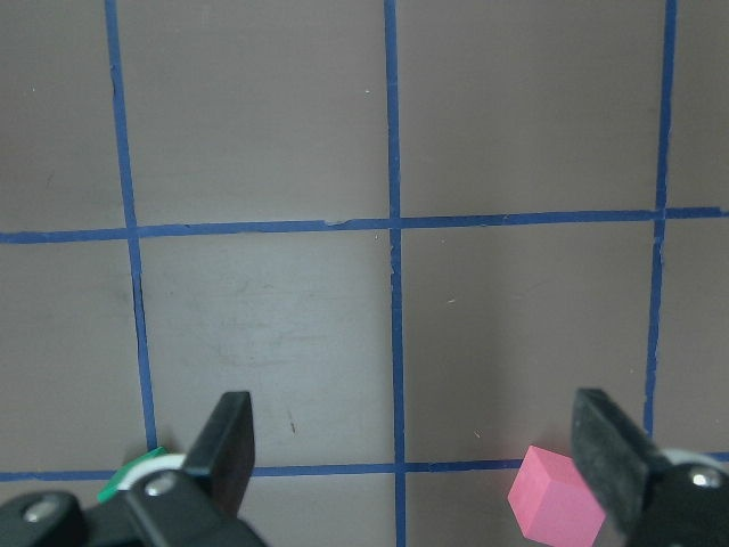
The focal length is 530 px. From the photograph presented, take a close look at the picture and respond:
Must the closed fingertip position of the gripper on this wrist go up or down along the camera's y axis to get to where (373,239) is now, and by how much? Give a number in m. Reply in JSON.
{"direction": "up", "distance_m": 0.067}

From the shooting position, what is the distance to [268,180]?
1.547ft

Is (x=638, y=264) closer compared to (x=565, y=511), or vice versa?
(x=565, y=511)

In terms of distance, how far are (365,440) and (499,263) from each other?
210 mm

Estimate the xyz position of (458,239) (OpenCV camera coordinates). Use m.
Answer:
(0.076, -0.029, 0.480)

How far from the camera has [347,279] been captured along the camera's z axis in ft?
1.594

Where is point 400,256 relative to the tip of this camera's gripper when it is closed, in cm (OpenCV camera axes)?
(1.3, -5.2, 32.3)

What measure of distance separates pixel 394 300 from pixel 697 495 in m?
0.398

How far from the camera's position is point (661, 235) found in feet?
1.573

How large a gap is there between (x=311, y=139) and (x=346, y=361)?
20.4cm

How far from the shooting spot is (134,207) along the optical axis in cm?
47.5

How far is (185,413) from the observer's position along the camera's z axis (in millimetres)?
506

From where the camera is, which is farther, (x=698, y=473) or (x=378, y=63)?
(x=378, y=63)

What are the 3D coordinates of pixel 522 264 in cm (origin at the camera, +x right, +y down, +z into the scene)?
(13.5, -0.6, 48.4)

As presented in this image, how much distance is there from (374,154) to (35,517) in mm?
409

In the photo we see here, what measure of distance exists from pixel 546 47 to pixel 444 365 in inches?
11.57

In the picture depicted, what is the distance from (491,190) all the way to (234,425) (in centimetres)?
38.9

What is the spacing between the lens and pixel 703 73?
0.458 m

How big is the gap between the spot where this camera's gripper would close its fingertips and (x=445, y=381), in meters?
0.352

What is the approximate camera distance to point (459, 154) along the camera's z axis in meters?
0.468

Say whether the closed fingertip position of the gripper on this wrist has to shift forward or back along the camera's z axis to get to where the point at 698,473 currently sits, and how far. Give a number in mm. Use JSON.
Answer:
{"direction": "back", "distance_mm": 61}

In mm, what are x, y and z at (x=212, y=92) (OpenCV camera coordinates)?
(-139, -154, 460)

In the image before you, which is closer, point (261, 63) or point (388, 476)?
point (261, 63)

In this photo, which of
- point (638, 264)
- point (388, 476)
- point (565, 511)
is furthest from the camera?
point (388, 476)

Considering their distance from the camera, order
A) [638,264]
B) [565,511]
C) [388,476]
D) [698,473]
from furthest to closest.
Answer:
[388,476] > [638,264] > [565,511] > [698,473]

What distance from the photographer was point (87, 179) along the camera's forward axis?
0.471m

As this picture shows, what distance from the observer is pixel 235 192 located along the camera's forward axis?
473mm
